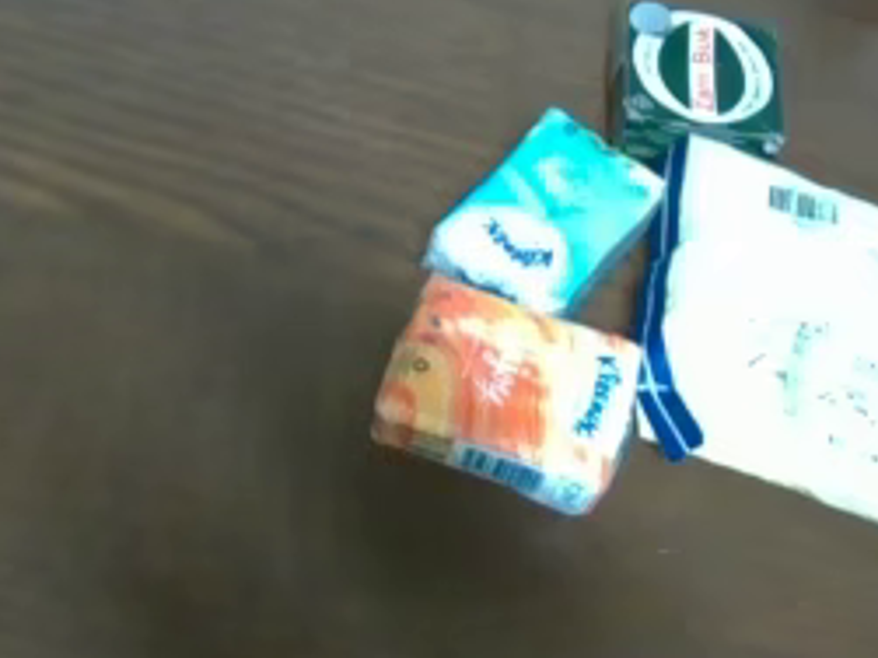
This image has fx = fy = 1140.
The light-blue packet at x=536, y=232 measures 4.9 centimetres across.
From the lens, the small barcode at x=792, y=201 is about 38.3 centimetres away.
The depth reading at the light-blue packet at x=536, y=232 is 37.0 centimetres.
